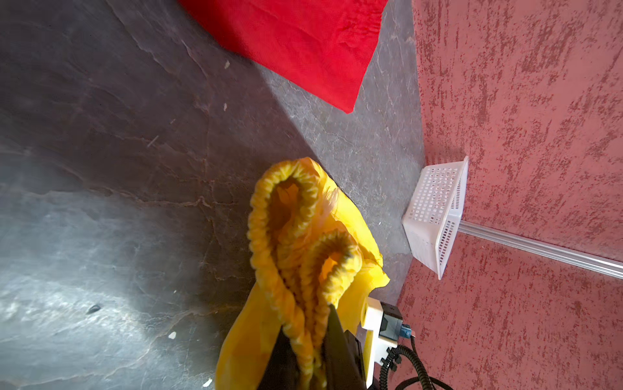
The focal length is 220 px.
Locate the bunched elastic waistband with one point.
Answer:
(287, 216)

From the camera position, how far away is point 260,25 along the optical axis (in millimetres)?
165

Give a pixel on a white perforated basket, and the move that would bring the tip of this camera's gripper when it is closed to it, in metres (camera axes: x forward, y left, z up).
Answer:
(435, 216), offset (0.458, -0.320, -0.002)

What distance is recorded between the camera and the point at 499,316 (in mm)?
708

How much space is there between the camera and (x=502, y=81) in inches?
16.95

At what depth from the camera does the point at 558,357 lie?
0.616m

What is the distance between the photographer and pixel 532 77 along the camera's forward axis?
1.318 feet

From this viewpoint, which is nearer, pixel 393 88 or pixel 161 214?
pixel 161 214

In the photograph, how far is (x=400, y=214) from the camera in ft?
1.997

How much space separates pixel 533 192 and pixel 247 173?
2.531ft

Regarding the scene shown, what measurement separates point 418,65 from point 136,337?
622 millimetres

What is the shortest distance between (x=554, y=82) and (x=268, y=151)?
1.734ft

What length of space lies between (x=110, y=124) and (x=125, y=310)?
0.387 feet

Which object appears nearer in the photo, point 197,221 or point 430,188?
point 197,221

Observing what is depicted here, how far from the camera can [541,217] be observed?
651 millimetres

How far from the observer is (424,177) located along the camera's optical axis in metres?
0.646

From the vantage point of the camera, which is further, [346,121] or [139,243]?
[346,121]

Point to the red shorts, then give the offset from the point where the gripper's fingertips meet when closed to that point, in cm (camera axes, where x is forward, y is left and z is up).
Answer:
(303, 40), offset (10.4, 0.4, 18.0)

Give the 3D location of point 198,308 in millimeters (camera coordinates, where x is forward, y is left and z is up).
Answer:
(197, 100, -97)

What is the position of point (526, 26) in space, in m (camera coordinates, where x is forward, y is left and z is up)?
(0.356, -0.353, 0.254)
